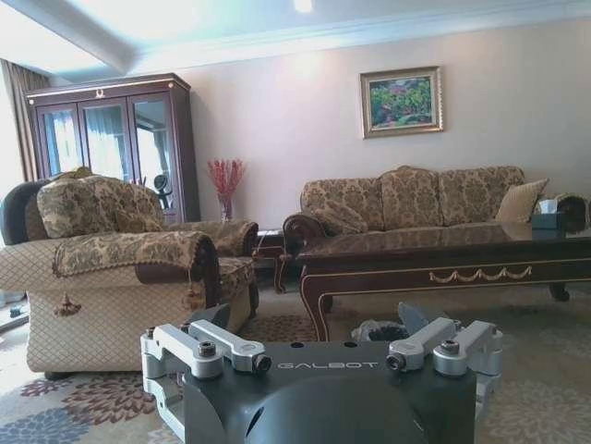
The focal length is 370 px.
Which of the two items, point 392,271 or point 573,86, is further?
point 573,86

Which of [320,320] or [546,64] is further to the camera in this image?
[546,64]

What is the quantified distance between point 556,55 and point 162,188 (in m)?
3.98

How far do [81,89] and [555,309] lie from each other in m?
4.25

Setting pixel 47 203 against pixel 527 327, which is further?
pixel 527 327

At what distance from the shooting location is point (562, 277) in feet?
5.32

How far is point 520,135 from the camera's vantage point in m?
3.51

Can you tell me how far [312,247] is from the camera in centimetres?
198.4

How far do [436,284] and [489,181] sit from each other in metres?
2.04

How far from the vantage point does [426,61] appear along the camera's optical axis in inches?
140.16

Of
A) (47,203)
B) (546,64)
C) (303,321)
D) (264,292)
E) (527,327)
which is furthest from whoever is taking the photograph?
(546,64)

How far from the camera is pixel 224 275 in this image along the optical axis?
1.81m

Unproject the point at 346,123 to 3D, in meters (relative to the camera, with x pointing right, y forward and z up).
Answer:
(0.503, 3.679, 1.053)

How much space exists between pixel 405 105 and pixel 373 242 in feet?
7.20

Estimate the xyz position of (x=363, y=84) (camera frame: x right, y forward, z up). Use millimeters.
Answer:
(662, 3623, 1429)

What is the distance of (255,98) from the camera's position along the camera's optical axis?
3755mm

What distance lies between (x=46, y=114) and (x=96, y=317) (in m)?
2.96

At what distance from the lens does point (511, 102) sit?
137.79 inches

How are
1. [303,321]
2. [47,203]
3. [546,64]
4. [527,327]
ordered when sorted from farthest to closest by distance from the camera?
1. [546,64]
2. [303,321]
3. [527,327]
4. [47,203]

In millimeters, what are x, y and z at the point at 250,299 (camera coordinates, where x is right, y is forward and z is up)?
(-305, 2397, -471)

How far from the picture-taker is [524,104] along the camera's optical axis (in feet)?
11.45

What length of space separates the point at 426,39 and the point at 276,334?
3.17 meters

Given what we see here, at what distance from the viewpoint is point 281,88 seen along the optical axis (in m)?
3.72
